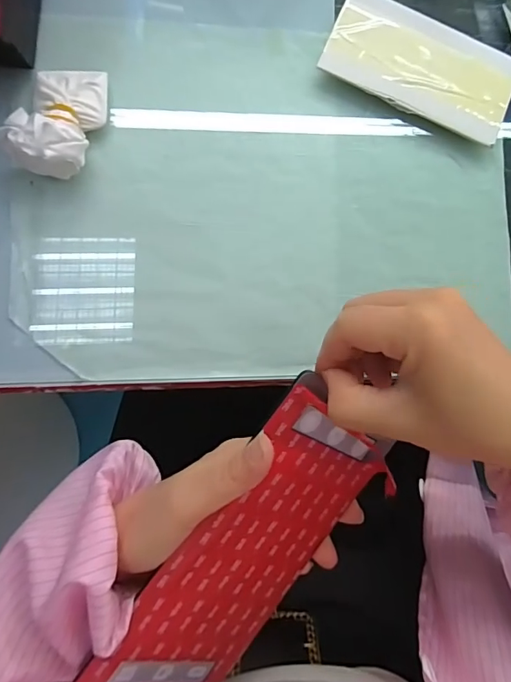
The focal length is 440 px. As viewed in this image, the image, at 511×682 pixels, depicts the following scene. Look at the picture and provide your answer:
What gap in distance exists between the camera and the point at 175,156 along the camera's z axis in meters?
0.324

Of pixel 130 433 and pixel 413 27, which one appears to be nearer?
pixel 413 27

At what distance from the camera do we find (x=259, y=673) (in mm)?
369

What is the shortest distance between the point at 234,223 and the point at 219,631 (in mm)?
258

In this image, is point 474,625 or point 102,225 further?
point 102,225

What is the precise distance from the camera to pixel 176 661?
291 mm

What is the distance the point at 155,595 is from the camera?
0.262 meters

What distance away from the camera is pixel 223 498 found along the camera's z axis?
0.763 ft

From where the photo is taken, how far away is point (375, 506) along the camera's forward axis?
461mm

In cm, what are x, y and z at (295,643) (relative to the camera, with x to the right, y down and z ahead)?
(3.6, 22.9, 38.5)

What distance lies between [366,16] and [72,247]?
0.281 meters

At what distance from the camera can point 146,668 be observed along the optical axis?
28.5cm

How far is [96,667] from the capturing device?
0.879ft

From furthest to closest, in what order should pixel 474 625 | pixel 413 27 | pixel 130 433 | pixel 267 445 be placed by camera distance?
pixel 130 433, pixel 413 27, pixel 474 625, pixel 267 445

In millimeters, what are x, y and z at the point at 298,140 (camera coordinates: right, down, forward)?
(33, -156, 319)

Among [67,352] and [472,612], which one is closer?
[472,612]

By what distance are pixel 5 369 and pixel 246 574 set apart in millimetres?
205

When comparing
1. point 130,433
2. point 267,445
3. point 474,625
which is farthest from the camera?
point 130,433

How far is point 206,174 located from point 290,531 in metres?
0.247

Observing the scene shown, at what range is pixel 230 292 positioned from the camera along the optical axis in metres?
0.325

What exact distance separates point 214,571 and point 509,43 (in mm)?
436

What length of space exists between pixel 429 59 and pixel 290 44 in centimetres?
11.0

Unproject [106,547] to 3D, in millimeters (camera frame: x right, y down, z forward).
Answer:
(-69, 96, 244)
